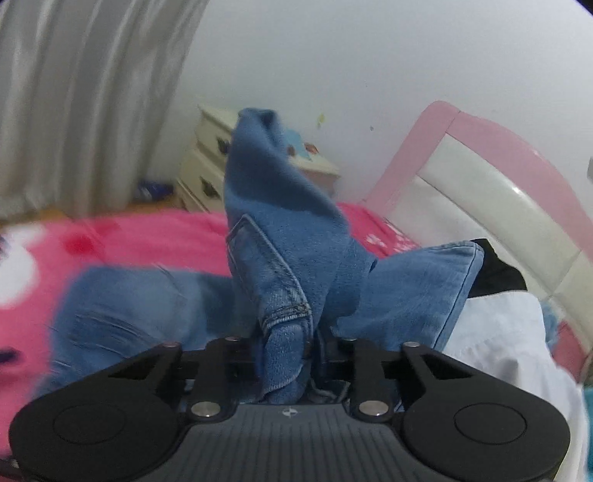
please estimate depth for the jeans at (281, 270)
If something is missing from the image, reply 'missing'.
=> 0.113 m.
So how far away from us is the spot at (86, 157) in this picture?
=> 0.860 m.
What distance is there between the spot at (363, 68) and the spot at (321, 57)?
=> 0.212 m.
